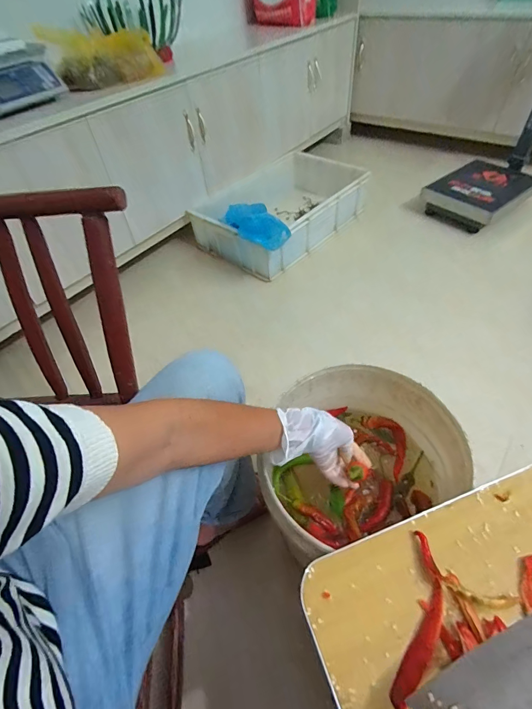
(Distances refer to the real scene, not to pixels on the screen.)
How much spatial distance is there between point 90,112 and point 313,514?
3.974 feet

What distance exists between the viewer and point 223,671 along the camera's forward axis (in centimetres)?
63.9

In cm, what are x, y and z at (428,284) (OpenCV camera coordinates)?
(57.9, -24.8, 124.6)

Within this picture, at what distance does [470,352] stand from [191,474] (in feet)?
3.265

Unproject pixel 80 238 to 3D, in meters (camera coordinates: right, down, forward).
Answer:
(-0.792, -0.496, 1.493)

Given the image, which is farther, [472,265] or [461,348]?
[472,265]

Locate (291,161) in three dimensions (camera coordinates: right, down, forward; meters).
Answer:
(0.116, -0.859, 1.559)

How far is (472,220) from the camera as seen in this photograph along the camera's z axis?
4.631ft

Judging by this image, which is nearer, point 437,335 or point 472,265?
point 437,335

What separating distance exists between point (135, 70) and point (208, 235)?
547mm

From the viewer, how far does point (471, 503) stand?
0.449 meters

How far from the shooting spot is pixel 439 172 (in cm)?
204.8

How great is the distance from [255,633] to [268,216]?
3.576 feet

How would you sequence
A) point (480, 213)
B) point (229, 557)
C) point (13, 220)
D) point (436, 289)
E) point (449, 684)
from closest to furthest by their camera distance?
point (449, 684) → point (13, 220) → point (229, 557) → point (436, 289) → point (480, 213)

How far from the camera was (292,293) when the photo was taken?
1245 millimetres

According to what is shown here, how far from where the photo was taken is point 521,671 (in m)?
0.292

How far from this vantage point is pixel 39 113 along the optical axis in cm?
99.6

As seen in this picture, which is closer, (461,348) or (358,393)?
(358,393)

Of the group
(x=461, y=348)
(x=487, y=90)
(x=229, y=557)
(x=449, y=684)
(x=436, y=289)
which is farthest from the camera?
(x=487, y=90)

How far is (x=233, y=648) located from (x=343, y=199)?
1.447m

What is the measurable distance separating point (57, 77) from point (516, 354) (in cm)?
170.4

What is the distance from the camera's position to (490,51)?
158.2cm

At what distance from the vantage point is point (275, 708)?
0.599 meters
